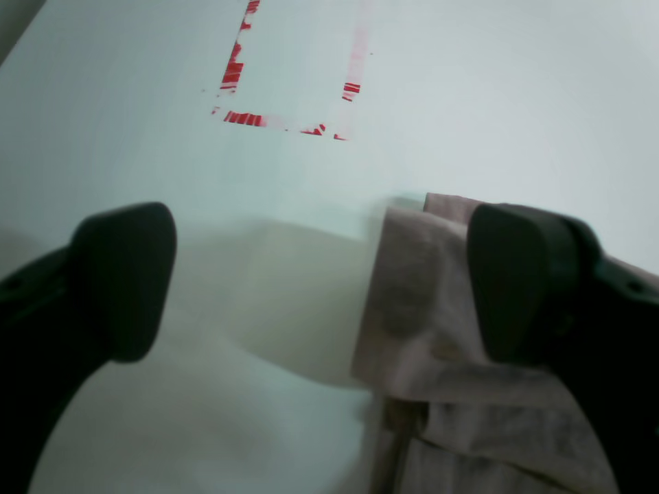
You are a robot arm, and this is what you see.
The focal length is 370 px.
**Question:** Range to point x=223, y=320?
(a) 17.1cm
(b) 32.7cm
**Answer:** a

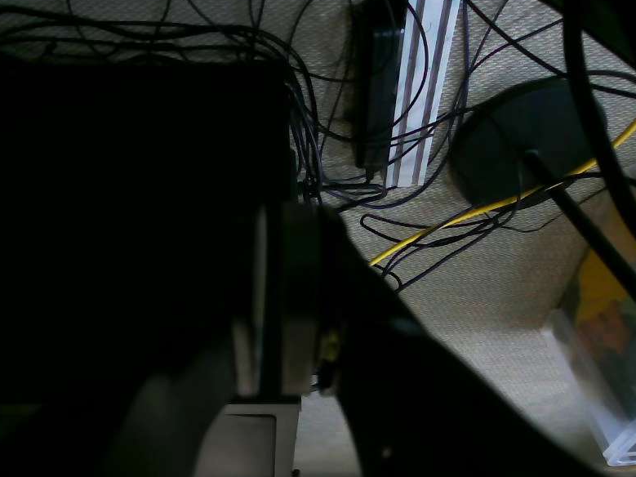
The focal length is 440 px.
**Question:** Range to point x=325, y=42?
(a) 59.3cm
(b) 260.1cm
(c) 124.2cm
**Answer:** a

